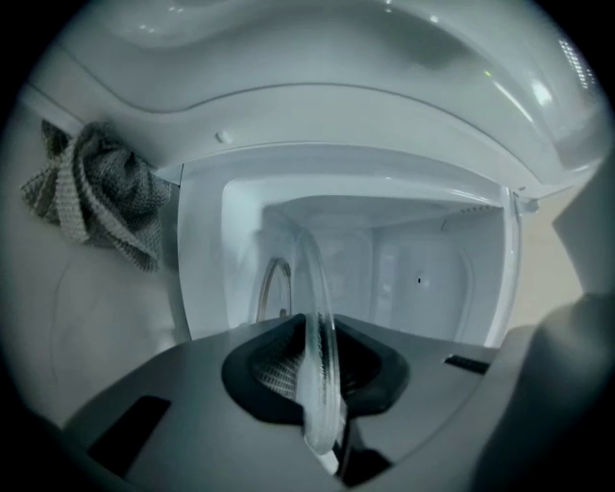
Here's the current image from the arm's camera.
Depth estimate for the spot at pixel (186, 242), please. Measure in inches.
=> roughly 2.2 in
What is the direct line distance between the spot at pixel (356, 332) and the spot at pixel (186, 242) (inches)?
=> roughly 3.9 in
Where along the depth axis is the spot at pixel (203, 266), counting from the camera (inches)?
=> roughly 2.2 in
